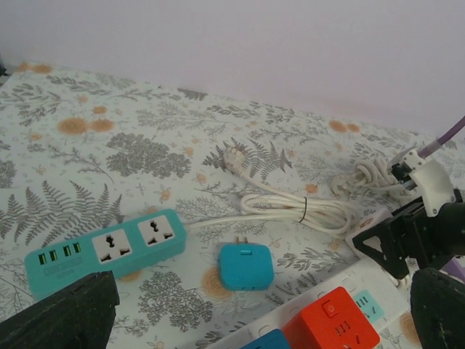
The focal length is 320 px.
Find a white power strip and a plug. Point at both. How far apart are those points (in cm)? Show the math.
White power strip: at (381, 302), depth ≈ 38.2 cm
Plug: at (244, 261), depth ≈ 38.4 cm
Gap across the image ≈ 17.5 cm
Depth gap = 38.4 − 38.2 = 0.2 cm
Total distance = √(gap across the image² + depth gap²) = √(17.5² + 0.2²) = 17.5 cm
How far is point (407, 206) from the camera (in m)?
0.41
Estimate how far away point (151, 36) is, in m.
0.54
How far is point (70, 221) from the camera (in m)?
0.38
